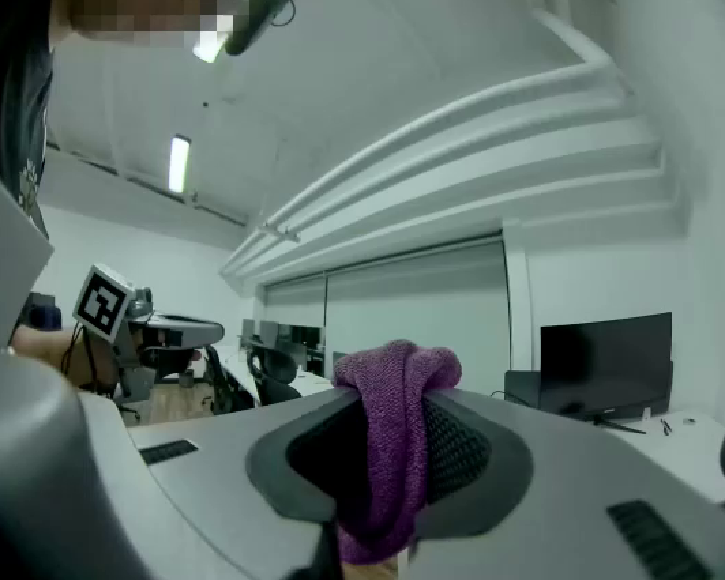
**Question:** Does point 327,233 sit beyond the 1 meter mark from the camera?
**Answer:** Yep

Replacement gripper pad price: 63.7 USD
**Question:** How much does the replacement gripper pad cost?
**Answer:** The replacement gripper pad costs 63.7 USD.

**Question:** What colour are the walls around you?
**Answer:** The walls are white.

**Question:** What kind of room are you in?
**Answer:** I'm in an office-like room with desks, chairs and monitors.

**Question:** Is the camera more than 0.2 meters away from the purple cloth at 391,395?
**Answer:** Nope

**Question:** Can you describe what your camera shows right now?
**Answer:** A purple cloth is held between the dark jaws of a gripper, with white desks, monitors, chairs and pipes along the ceiling of an office-like room behind it.

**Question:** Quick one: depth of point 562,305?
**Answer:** The camera is 0.70 meters from point 562,305.

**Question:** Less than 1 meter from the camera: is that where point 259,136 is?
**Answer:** Nope

